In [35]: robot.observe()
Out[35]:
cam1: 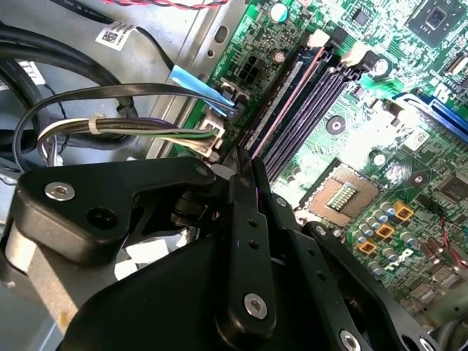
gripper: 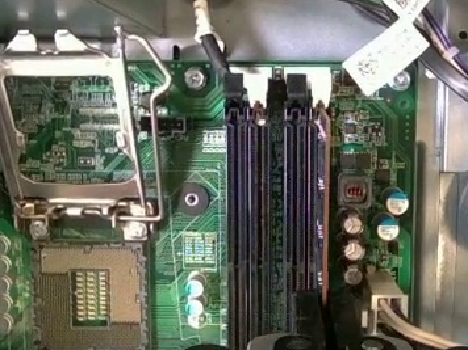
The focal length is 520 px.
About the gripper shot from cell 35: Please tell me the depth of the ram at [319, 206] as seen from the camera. 175 mm.
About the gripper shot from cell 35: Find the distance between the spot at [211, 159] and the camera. 190 mm.
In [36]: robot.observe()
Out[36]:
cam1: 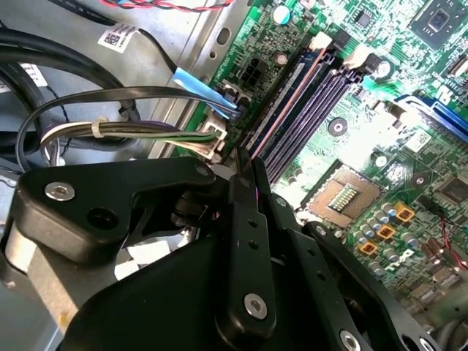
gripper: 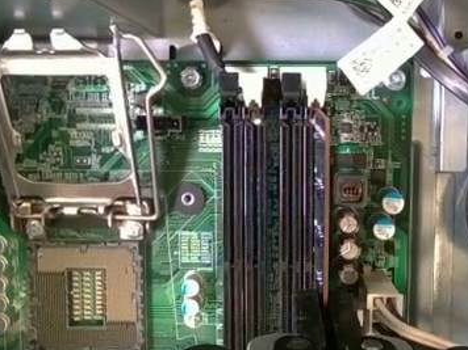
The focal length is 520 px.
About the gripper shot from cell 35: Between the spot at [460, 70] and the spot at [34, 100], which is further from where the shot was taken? The spot at [34, 100].
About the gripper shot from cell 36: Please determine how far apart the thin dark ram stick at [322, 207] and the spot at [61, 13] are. 100 mm.
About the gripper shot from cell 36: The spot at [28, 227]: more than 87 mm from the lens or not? Yes.
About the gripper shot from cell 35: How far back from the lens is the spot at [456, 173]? 191 mm.
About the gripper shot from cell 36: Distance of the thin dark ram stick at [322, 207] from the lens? 176 mm.
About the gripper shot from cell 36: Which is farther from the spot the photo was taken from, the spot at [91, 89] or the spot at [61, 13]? The spot at [91, 89].
